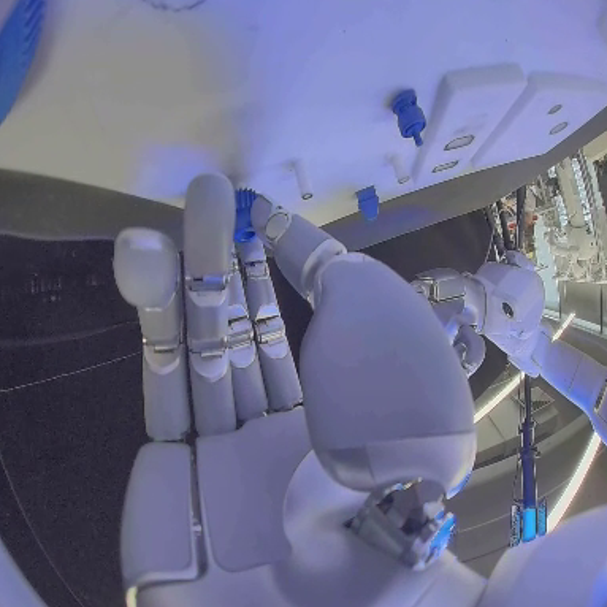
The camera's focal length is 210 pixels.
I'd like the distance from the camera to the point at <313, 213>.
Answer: Approximately 21.8 cm
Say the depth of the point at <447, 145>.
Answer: Approximately 11.4 cm
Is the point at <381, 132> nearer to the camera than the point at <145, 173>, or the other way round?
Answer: The point at <145, 173>
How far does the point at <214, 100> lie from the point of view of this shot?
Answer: Approximately 6.2 cm
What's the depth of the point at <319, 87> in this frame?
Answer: Approximately 7.0 cm
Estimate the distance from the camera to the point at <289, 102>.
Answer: Approximately 7.4 cm
